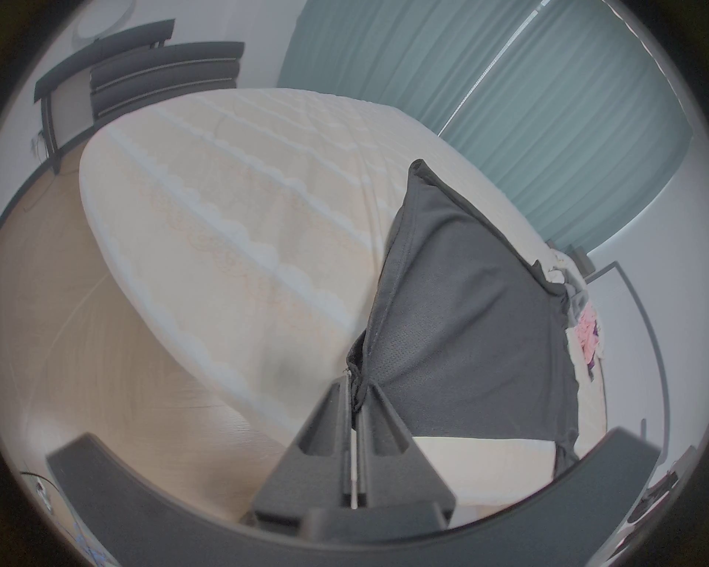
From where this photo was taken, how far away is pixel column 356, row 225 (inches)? Approximately 7.0 in.
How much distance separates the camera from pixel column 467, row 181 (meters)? Approximately 0.534 m.
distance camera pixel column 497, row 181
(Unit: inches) Approximately 45.9 in.
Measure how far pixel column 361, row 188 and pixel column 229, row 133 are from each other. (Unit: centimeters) Approximately 18.4 cm.
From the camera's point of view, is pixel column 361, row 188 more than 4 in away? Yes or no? Yes.
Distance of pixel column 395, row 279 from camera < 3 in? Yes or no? No.
